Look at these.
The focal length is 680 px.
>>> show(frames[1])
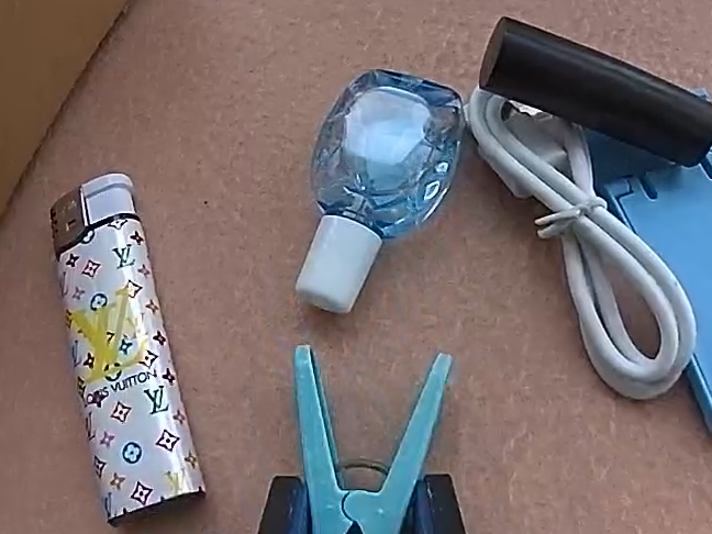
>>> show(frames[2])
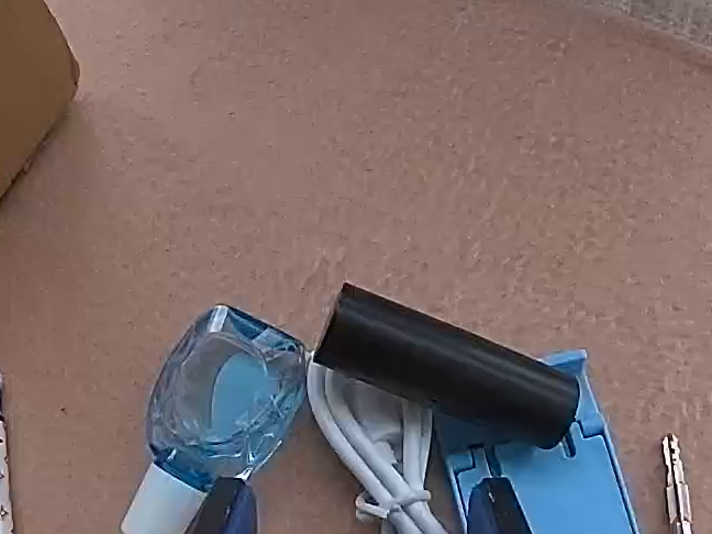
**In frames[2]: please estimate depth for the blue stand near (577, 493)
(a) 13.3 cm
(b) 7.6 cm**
a

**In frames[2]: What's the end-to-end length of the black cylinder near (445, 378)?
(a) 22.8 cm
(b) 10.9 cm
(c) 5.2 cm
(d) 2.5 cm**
c

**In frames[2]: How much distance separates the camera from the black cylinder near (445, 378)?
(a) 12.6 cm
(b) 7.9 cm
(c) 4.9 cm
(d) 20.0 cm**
a

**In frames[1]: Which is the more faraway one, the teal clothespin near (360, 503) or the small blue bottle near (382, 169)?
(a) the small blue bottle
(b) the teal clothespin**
a

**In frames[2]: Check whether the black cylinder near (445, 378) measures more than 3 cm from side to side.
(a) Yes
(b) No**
b

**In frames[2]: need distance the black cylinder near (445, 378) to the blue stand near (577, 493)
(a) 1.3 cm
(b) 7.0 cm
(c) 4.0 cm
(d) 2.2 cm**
c

